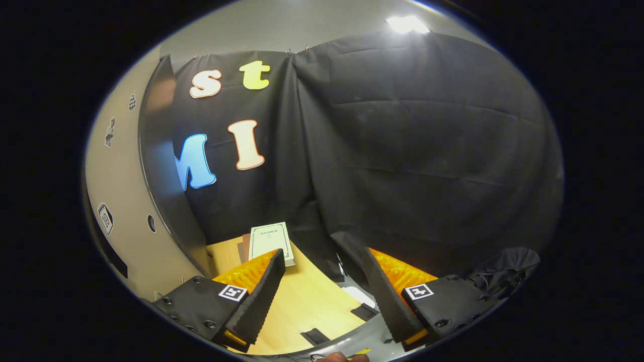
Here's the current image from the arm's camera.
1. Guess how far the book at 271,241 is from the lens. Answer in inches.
It's about 23.0 inches away.
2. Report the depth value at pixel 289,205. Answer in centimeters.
Around 101.4 centimeters.
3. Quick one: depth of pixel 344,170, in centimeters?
I'd estimate 81.1 centimeters.
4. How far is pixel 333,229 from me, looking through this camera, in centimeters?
Maybe 93.3 centimeters.
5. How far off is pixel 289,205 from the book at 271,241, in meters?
That's roughly 0.442 meters.
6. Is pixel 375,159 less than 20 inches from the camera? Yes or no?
no
